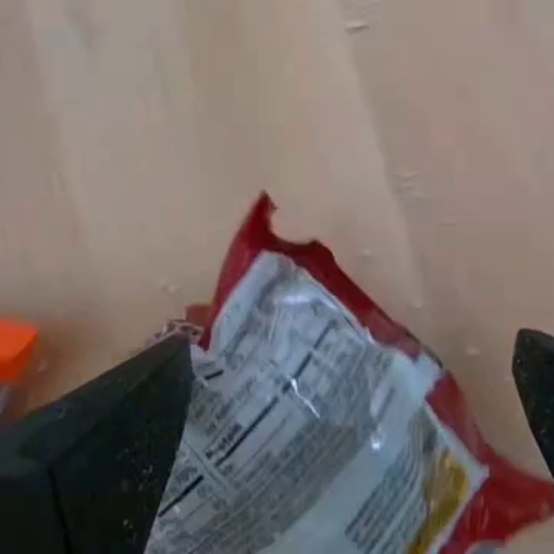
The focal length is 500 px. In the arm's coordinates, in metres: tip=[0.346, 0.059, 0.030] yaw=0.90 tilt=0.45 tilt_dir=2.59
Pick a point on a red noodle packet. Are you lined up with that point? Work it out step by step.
Red noodle packet: at (316, 416)
Spot straight below the gripper: (356, 361)
Error right in the image ~ -0.008 m
Error up in the image ~ -0.012 m
Image right, in the arm's axes = (cos(yaw), sin(yaw)) = (cos(0.90), sin(0.90)) = (0.622, 0.783)
Image up, in the arm's axes = (-sin(yaw), cos(yaw)) = (-0.783, 0.622)
Move = error right * image right + error up * image up = -0.008 * (0.622, 0.783) + (-0.012) * (-0.783, 0.622) = (0.004, -0.014) m
Target = tip + move = (0.346, 0.059) + (0.004, -0.014) = (0.350, 0.045) m
Length of the move = sqrt(0.004**2 + (-0.014)**2) = 0.015 m
Lined up (within 0.02 m)? 0.015 < 0.02, so yes
